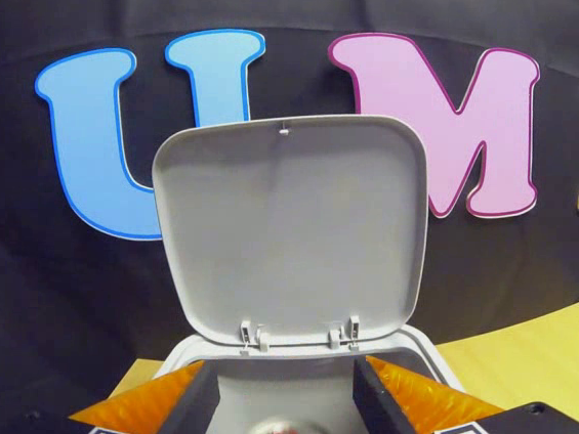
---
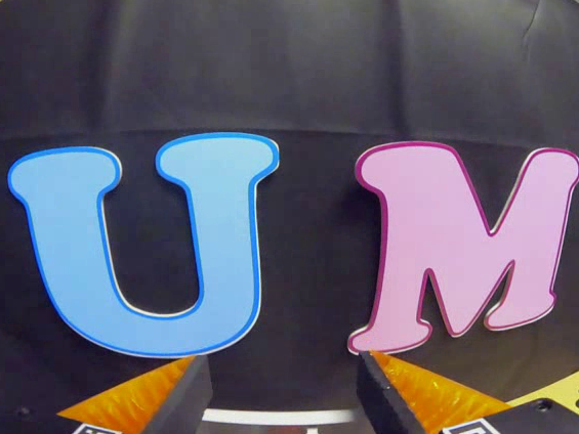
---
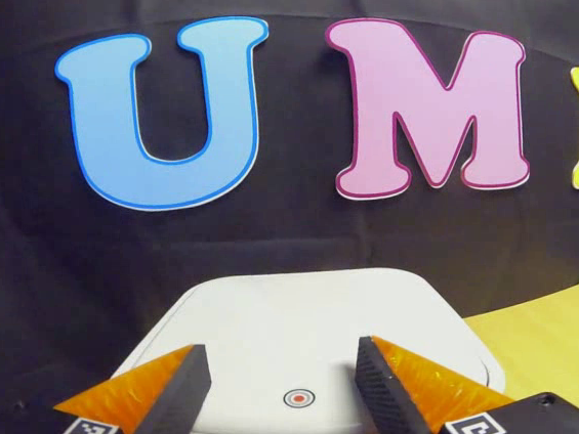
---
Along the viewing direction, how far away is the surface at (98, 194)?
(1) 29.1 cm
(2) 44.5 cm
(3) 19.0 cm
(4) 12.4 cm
2
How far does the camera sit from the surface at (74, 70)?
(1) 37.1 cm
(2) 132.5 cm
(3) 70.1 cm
1
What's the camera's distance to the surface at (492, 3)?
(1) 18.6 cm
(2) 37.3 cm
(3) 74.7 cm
2
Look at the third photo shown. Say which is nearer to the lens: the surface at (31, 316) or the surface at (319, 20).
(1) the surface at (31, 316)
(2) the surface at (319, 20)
2
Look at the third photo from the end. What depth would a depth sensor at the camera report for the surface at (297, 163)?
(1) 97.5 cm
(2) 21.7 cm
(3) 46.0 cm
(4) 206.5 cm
2
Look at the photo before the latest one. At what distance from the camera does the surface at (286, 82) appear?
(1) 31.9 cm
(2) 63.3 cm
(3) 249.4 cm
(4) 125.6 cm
1
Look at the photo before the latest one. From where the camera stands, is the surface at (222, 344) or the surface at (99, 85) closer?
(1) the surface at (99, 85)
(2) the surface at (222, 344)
1
